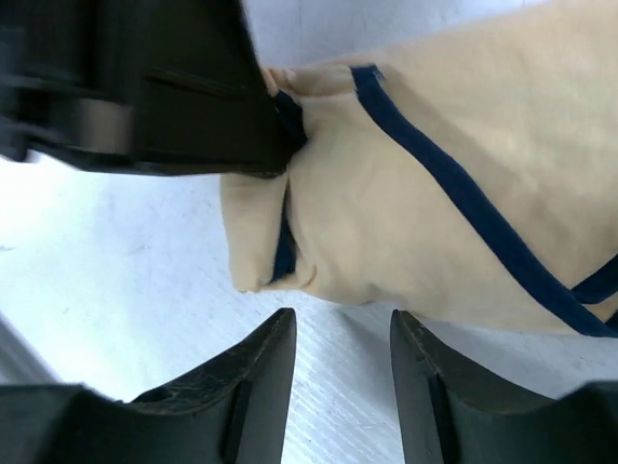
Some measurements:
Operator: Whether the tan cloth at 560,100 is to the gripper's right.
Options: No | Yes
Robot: Yes
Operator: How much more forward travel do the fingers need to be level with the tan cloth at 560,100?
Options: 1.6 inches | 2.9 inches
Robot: 1.6 inches
